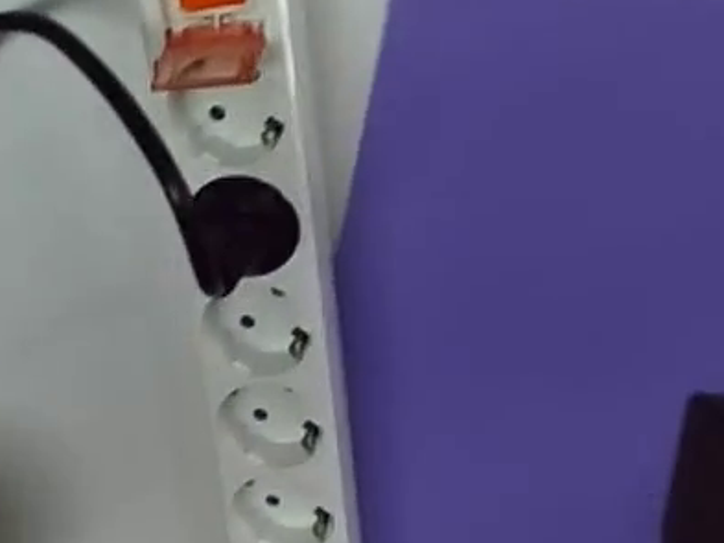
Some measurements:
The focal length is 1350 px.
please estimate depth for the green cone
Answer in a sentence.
I don't see any green cone in this image.

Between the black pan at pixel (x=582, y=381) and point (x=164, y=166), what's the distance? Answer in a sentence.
There isn't a black pan in this view.

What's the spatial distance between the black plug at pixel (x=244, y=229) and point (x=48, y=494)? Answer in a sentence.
It comes to 7.6 inches.

